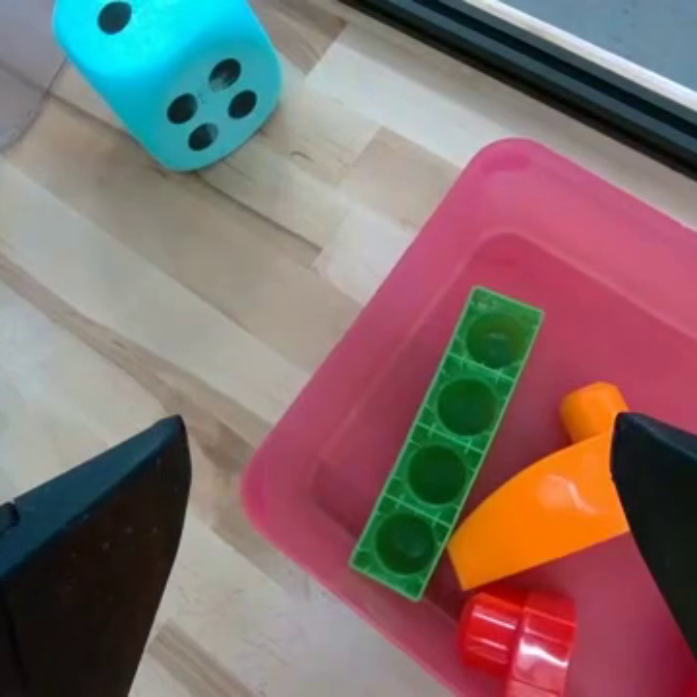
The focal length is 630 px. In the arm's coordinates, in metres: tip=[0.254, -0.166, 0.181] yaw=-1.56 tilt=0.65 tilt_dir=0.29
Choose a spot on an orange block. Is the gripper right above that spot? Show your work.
Orange block: pixel (550, 514)
Going straight down, the gripper lands at: (460, 487)
Gap right in the picture: about 0.035 m
Gap up in the picture: about -0.010 m
Picture right, in the arm's axes = (cos(yaw), sin(yaw)) = (cos(-1.56), sin(-1.56)) = (0.011, -1.000)
Picture up, in the arm's axes = (-sin(yaw), cos(yaw)) = (1.000, 0.011)
Move = gap right * picture right + gap up * picture up = 0.035 * (0.011, -1.000) + (-0.010) * (1.000, 0.011) = (-0.010, -0.035) m
Goal = tip + move = (0.254, -0.166) + (-0.010, -0.035) = (0.244, -0.201) m
Distance to move = sqrt((-0.010)^2 + (-0.035)^2) = 0.036 m
Lined up (within 0.02 m)? 0.036 >= 0.02, so no
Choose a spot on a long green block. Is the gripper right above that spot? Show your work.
Long green block: pixel (413, 519)
Going straight down, the gripper lands at: (460, 487)
Gap right in the picture: about -0.019 m
Gap up in the picture: about -0.012 m
Picture right, in the arm's axes = (cos(yaw), sin(yaw)) = (cos(-1.56), sin(-1.56)) = (0.011, -1.000)
Picture up, in the arm's axes = (-sin(yaw), cos(yaw)) = (1.000, 0.011)
Move = gap right * picture right + gap up * picture up = -0.019 * (0.011, -1.000) + (-0.012) * (1.000, 0.011) = (-0.012, 0.019) m
Goal = tip + move = (0.254, -0.166) + (-0.012, 0.019) = (0.242, -0.147) m
Distance to move = sqrt((-0.012)^2 + 0.019^2) = 0.022 m
Lined up (within 0.02 m)? 0.022 >= 0.02, so no
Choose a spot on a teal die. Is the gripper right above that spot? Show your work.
Teal die: pixel (177, 59)
Going straight down, the gripper lands at: (460, 487)
Gap right in the picture: about -0.112 m
Gap up in the picture: about 0.182 m
Picture right, in the arm's axes = (cos(yaw), sin(yaw)) = (cos(-1.56), sin(-1.56)) = (0.011, -1.000)
Picture up, in the arm's axes = (-sin(yaw), cos(yaw)) = (1.000, 0.011)
Move = gap right * picture right + gap up * picture up = -0.112 * (0.011, -1.000) + 0.182 * (1.000, 0.011) = (0.181, 0.114) m
Goal = tip + move = (0.254, -0.166) + (0.181, 0.114) = (0.435, -0.052) m
Distance to move = sqrt(0.181^2 + 0.114^2) = 0.214 m
Lined up (within 0.02 m)? 0.214 >= 0.02, so no
